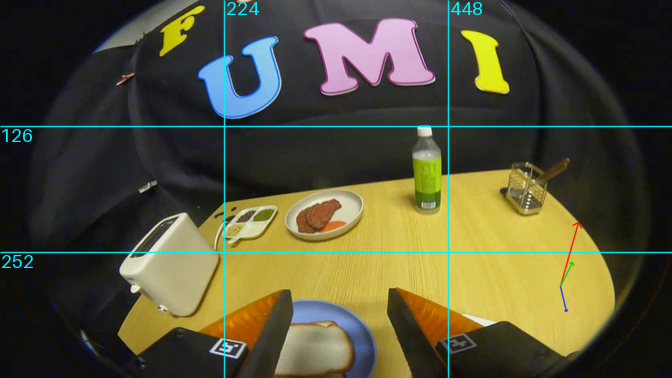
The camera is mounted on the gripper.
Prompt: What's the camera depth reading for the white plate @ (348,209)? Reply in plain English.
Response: Depth: 0.561 m.

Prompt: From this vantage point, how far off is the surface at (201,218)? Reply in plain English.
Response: Its depth is about 0.945 m.

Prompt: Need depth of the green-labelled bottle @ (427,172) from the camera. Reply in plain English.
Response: It's roughly 0.420 m from the lens.

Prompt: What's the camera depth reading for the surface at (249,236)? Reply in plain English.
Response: Depth: 0.526 m.

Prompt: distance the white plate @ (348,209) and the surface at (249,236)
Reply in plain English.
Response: Straight line: 0.280 m.

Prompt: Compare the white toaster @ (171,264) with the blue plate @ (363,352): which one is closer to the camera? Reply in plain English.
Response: The blue plate is closest.

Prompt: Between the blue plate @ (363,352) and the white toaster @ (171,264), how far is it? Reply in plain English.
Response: That's roughly 0.370 m.

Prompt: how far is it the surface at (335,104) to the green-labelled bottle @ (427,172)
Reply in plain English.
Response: Best guess: 0.376 m.

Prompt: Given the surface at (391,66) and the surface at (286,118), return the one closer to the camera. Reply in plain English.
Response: Pretty sure it's the surface at (391,66).

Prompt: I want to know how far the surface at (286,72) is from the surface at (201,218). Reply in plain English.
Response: ~0.877 m

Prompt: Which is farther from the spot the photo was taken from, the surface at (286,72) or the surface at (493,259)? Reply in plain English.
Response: The surface at (286,72), it's more distant.

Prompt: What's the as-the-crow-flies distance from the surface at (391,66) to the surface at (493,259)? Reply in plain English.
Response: Estimated: 0.626 m.

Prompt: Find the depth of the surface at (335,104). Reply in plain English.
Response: Somewhere near 0.615 m.

